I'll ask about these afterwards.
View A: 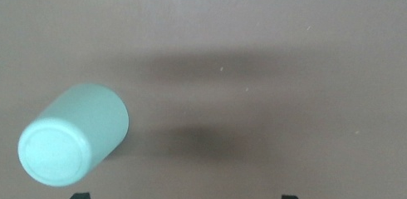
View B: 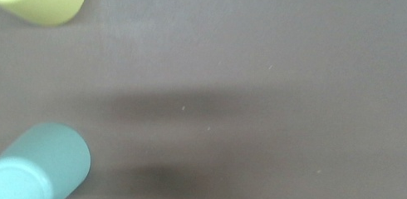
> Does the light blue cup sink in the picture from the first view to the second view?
yes
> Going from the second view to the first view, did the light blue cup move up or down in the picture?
up
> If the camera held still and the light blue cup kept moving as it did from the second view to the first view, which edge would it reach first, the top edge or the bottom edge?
the top edge
